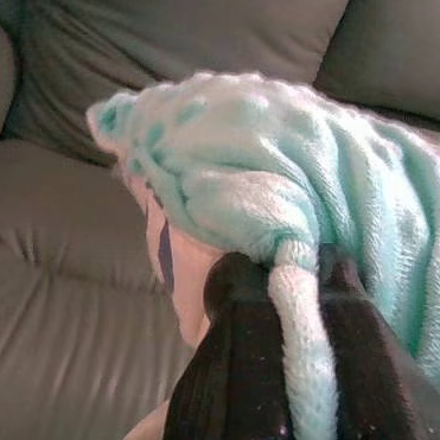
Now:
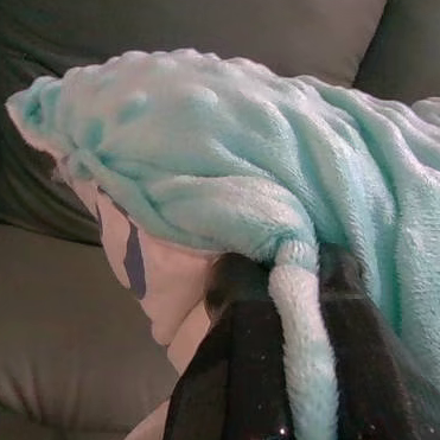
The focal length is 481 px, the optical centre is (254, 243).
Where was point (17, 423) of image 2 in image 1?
[17, 259]
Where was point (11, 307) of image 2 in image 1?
[21, 191]
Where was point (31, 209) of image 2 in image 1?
[45, 126]
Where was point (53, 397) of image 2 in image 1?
[46, 248]
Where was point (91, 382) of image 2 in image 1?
[77, 244]
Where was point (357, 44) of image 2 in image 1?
[325, 21]
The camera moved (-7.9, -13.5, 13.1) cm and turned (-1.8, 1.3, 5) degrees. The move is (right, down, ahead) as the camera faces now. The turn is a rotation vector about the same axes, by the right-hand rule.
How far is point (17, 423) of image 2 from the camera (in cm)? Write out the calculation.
In image 1: (17, 259)
Lens distortion: small
Without the rotation = (17, 259) rotated by (1.8, -1.3, -5) degrees = (5, 265)
Parallax in y = 265 − 423 = -158 px
Pixels from centre = 265 − 243 = 22 px
Depth = (focal length × move down − pixels from centre × move ahead) / parallax = (481 × (-13.5) − 22 × 13.1) / (-158) = (-6493.5 − 288.2) / (-158) = -6781.7 / (-158) = 42.9 cm
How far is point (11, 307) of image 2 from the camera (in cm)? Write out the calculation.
In image 1: (21, 191)
Lens distortion: small
Without the rotation = (21, 191) rotated by (1.8, -1.3, -5) degrees = (2, 196)
Parallax in y = 196 − 307 = -111 px
Pixels from centre = 196 − 243 = -47 px
Depth = (focal length × move down − pixels from centre × move ahead) / parallax = (481 × (-13.5) − (-47) × 13.1) / (-111) = (-6493.5 − (-615.7)) / (-111) = -5877.8 / (-111) = 53.0 cm
